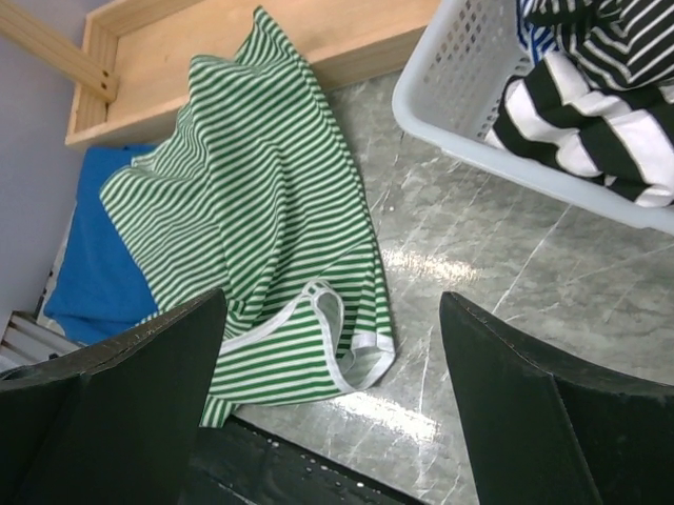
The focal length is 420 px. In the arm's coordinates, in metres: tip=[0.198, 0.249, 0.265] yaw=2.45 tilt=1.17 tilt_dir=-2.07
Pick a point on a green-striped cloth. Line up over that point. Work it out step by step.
Green-striped cloth: pixel (246, 205)
Spot straight below the gripper: (461, 335)
Offset right in the image ~ -0.218 m
Offset up in the image ~ 0.145 m
Image right, in the arm's axes = (cos(yaw), sin(yaw)) = (cos(2.45), sin(2.45)) = (-0.770, 0.638)
Image up, in the arm's axes = (-sin(yaw), cos(yaw)) = (-0.638, -0.770)
Move = offset right * image right + offset up * image up = -0.218 * (-0.770, 0.638) + 0.145 * (-0.638, -0.770) = (0.075, -0.251) m
New position = tip + move = (0.198, 0.249) + (0.075, -0.251) = (0.273, -0.002) m
Distance to move = sqrt(0.075**2 + (-0.251)**2) = 0.262 m
Lined up before the move (within 0.02 m)? 0.262 >= 0.02, so no
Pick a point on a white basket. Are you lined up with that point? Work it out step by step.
White basket: pixel (467, 55)
Spot straight below the gripper: (461, 335)
Offset right in the image ~ 0.034 m
Offset up in the image ~ 0.241 m
Image right, in the arm's axes = (cos(yaw), sin(yaw)) = (cos(2.45), sin(2.45)) = (-0.770, 0.638)
Image up, in the arm's axes = (-sin(yaw), cos(yaw)) = (-0.638, -0.770)
Move = offset right * image right + offset up * image up = 0.034 * (-0.770, 0.638) + 0.241 * (-0.638, -0.770) = (-0.180, -0.164) m
New position = tip + move = (0.198, 0.249) + (-0.180, -0.164) = (0.018, 0.085) m
Distance to move = sqrt((-0.180)**2 + (-0.164)**2) = 0.244 m
Lined up (within 0.02 m)? 0.244 >= 0.02, so no
